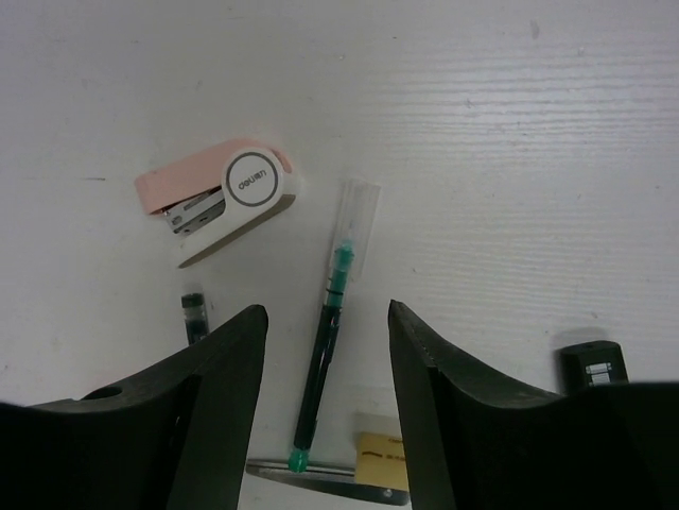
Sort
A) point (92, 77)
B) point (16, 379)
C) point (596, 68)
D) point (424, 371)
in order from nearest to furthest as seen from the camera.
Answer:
point (424, 371)
point (596, 68)
point (92, 77)
point (16, 379)

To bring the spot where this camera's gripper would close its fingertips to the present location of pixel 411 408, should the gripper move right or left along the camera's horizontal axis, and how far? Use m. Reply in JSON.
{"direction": "right", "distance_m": 0.022}

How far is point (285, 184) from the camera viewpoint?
0.541 feet

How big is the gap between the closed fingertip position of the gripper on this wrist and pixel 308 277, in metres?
0.046

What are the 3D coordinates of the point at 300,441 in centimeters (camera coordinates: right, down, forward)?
(-1.9, 8.8, 20.0)

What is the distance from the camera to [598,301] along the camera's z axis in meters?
0.180

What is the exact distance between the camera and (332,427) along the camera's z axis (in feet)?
0.665

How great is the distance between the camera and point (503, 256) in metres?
0.182

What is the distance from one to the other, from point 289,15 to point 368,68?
0.134ft

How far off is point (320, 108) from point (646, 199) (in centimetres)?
14.2

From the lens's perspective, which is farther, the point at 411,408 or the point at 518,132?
the point at 518,132

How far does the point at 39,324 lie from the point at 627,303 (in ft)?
0.918

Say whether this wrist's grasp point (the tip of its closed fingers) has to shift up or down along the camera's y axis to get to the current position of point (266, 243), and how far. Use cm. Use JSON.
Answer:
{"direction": "up", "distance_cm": 2.6}

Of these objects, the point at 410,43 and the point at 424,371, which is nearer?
the point at 424,371

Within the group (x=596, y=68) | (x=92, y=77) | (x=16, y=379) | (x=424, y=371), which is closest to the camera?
(x=424, y=371)

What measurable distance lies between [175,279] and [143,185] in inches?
1.92

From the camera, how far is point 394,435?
20.0cm

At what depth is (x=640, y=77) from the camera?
0.166m

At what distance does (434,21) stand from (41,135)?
0.186 m

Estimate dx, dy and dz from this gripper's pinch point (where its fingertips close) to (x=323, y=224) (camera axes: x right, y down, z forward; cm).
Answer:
(-0.3, -3.4, 3.9)

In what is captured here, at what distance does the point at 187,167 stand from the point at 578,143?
161 millimetres

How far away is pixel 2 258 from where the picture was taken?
20.8 cm

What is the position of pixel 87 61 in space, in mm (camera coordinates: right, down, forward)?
(-115, -89, 188)

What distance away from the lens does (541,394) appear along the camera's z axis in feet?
0.234

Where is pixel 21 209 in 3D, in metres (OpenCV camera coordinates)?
(-0.157, -0.024, 0.203)

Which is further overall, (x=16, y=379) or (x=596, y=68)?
(x=16, y=379)

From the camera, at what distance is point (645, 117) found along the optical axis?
0.167 meters
